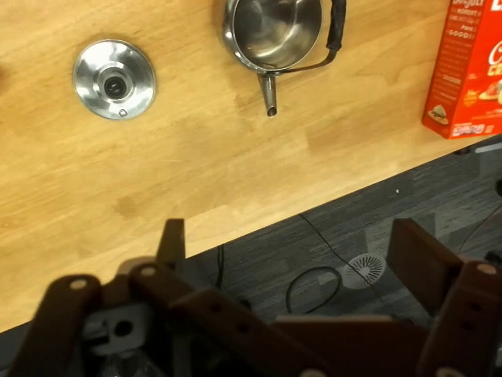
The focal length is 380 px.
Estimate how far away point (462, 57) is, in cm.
48.1
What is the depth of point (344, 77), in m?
0.515
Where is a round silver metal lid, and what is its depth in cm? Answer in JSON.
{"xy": [114, 74], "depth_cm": 44.5}
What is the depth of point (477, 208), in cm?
172.3
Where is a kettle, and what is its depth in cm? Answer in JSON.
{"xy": [270, 26], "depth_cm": 45.9}
